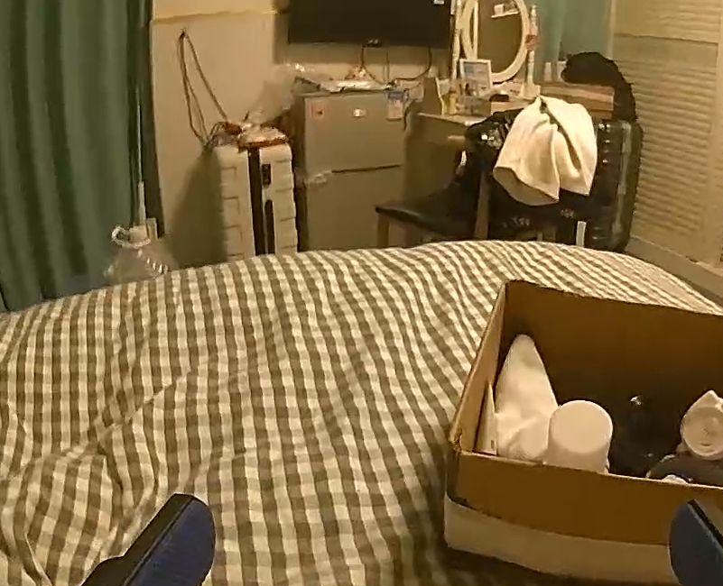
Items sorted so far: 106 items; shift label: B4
<question>Estimate the distance between the camera and point (3, 96). Use meters. Use a full sentence.</question>
<answer>Point (3, 96) appears at a camera distance of 1.78 meters.</answer>
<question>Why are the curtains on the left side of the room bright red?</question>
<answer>The curtains on the left aren't red; they are green.</answer>
<question>Which is closest to the camera between the white cloth at pixel (523, 398) and point (530, 28)? Use a full sentence.</question>
<answer>From the camera's viewpoint, the closer of the white cloth at pixel (523, 398) and point (530, 28) is the white cloth at pixel (523, 398).</answer>
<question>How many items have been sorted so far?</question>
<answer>106 items</answer>
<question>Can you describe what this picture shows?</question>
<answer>A bedroom with a checked cover on the bed, an open cardboard box of items on top of it, and a small fridge, a suitcase, a chair and a mirror in the background.</answer>
<question>which is deeper the checked bed at pixel (192, 412) or the white cylinder at pixel (580, 434)
Use a full sentence.</question>
<answer>Depth comparison of the checked bed at pixel (192, 412) and the white cylinder at pixel (580, 434): the farther is the checked bed.</answer>
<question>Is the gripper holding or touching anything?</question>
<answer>No, nothing.</answer>
